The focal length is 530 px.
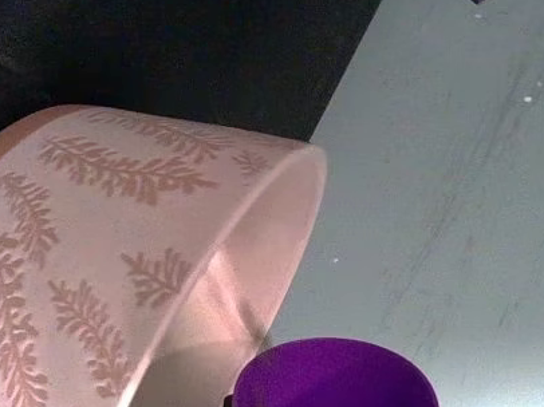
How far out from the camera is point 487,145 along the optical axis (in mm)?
731

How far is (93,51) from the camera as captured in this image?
0.548 feet

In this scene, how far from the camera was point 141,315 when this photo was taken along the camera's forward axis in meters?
0.10

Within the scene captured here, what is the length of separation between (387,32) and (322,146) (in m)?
0.20

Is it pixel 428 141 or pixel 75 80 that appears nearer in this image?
pixel 75 80

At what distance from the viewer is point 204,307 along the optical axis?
0.23 m

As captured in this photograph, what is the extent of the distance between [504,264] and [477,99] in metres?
0.24

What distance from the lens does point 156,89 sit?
21.0 cm

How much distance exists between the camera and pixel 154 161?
12.9 centimetres

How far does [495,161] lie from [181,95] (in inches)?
23.89

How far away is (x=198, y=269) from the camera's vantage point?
105mm

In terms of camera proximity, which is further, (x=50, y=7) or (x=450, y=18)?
(x=450, y=18)

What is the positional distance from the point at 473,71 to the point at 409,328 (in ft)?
1.24

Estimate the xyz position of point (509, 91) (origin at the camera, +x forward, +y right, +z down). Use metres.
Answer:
(0.738, 0.338, -0.159)

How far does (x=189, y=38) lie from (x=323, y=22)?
166 millimetres

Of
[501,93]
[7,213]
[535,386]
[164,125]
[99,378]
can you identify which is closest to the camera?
[99,378]

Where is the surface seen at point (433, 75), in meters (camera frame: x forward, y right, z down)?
(0.762, 0.235, -0.186)

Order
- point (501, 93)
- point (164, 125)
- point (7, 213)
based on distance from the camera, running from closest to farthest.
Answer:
point (7, 213) < point (164, 125) < point (501, 93)

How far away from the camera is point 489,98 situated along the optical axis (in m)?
0.74

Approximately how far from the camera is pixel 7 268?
0.12 meters

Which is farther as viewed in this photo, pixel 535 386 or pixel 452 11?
pixel 452 11

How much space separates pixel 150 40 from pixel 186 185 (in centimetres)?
9.3

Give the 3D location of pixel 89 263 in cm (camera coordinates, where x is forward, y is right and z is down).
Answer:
(11.2, -3.8, 1.3)
